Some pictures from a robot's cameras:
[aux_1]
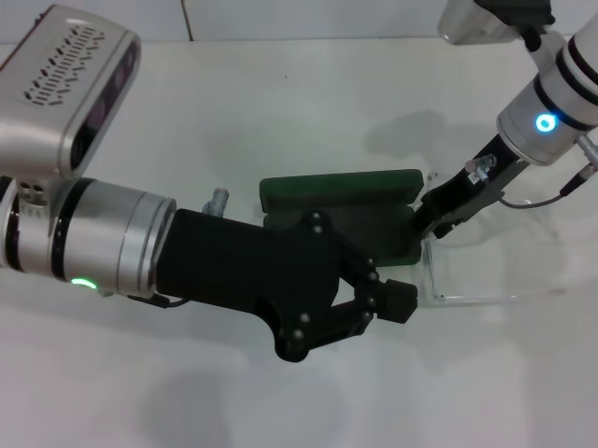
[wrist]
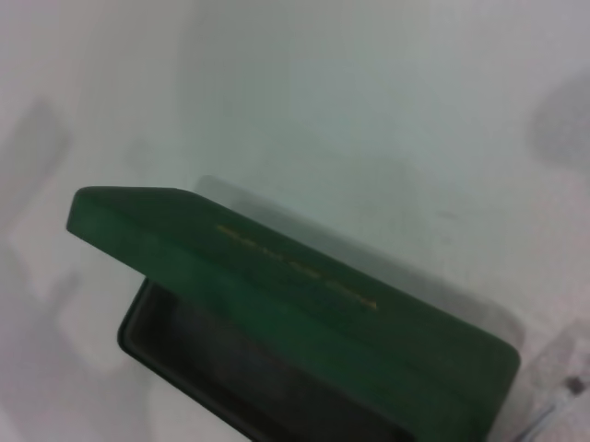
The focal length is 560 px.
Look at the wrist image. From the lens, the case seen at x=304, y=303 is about 17.7 centimeters away.
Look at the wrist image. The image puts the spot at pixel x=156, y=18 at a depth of 32.0 centimeters.
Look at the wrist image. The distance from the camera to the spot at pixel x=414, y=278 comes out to 23.3 centimeters.
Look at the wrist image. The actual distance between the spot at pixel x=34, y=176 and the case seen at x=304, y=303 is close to 22.1 centimeters.
